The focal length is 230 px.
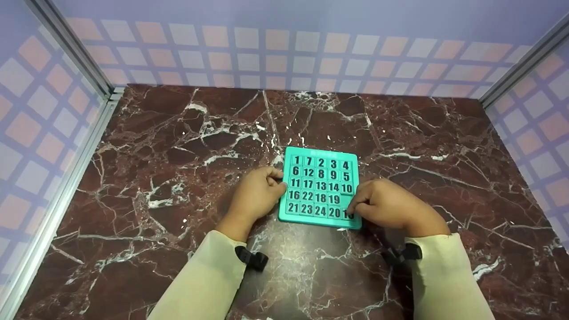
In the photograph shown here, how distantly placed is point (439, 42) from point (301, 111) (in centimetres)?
40.2

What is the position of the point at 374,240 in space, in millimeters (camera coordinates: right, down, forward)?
(192, 166, 509)

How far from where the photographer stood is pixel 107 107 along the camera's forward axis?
2.193 ft

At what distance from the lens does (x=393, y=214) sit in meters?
0.417

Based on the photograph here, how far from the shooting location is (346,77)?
70.6 centimetres

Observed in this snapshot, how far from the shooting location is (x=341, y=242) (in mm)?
502

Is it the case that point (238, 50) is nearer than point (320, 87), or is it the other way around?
point (238, 50)

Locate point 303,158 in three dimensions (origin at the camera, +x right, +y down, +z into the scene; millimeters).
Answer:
(43, -16, 590)

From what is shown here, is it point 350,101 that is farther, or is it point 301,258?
point 350,101

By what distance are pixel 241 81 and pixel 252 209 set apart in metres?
0.436

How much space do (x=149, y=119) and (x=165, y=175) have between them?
183 mm

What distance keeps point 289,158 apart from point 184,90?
386mm

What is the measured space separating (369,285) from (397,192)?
196 millimetres

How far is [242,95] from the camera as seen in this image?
27.48 inches

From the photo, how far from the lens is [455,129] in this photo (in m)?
0.691

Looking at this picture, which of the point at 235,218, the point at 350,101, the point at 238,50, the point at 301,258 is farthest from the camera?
the point at 350,101

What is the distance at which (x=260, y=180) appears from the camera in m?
0.477

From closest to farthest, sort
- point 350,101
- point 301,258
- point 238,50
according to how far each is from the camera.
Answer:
point 301,258, point 238,50, point 350,101

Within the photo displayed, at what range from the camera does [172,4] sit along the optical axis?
51.9 cm

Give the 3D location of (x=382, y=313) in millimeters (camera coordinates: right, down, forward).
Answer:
(181, 281, 440)

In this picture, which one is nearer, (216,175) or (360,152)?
(216,175)

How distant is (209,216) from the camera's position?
510 mm

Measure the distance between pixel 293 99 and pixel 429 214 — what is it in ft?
1.551
